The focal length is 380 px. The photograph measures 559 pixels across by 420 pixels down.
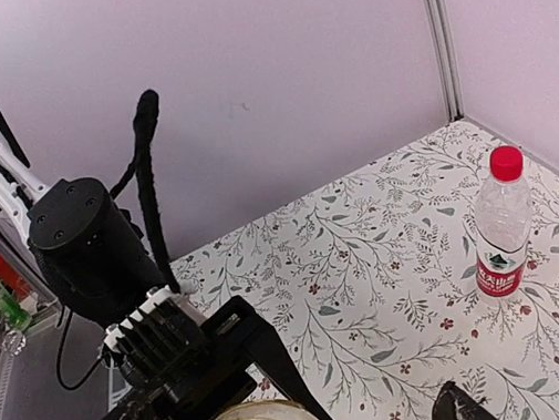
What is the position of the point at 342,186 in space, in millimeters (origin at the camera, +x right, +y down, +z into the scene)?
(122, -45, 726)

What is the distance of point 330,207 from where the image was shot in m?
0.693

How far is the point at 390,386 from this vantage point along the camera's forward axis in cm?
40.0

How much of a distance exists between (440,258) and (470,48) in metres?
0.436

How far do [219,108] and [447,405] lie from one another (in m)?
0.663

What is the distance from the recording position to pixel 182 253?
81.7 cm

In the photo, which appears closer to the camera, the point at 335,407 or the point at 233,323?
the point at 233,323

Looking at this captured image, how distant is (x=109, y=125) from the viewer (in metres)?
0.634

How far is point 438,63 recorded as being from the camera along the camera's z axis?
2.410 ft

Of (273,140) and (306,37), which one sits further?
(273,140)

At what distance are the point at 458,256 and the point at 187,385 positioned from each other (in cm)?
44.4

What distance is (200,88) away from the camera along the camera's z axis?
0.648 metres

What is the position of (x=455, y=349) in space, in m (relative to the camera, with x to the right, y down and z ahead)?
(0.212, 0.168, 0.400)

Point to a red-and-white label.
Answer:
(500,274)

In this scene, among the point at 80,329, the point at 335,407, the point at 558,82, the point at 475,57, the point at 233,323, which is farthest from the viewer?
the point at 80,329

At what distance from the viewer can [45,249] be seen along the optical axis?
184 millimetres

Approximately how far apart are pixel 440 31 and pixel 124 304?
761mm

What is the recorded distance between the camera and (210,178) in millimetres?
747
